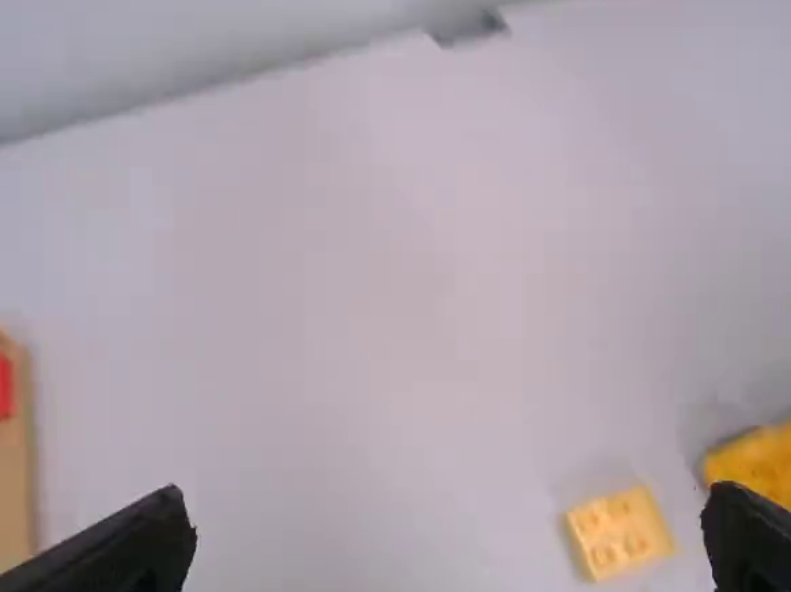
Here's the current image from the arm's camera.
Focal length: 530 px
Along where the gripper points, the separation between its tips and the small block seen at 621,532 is 0.104 m.
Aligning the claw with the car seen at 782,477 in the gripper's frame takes 0.160 m right and 0.105 m down.
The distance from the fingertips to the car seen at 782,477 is 0.227 m.
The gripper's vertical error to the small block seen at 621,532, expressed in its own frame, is 0.121 m down.
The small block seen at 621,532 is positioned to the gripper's right.
